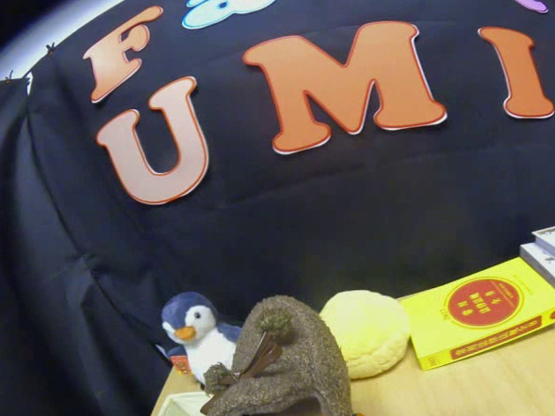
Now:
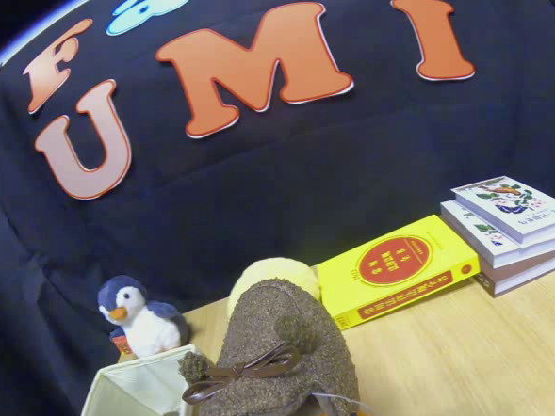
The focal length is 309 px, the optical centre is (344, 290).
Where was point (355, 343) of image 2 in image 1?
[444, 380]
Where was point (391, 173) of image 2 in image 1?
[475, 210]
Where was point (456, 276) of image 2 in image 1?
[545, 321]
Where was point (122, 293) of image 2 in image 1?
[193, 311]
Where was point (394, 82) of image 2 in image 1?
[483, 116]
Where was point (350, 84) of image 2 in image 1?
[444, 115]
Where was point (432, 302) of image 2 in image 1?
[518, 345]
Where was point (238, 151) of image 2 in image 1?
[324, 172]
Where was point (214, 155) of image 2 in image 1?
[298, 174]
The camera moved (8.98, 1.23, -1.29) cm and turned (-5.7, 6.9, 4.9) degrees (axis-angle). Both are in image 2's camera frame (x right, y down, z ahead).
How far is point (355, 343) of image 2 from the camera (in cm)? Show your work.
Match in image 1: (444, 380)
Lens distortion: too large to triangulate
Depth ~ 46.7 cm
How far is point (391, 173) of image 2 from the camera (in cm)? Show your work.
Match in image 1: (475, 210)
Lens distortion: too large to triangulate
Depth ~ 63.9 cm
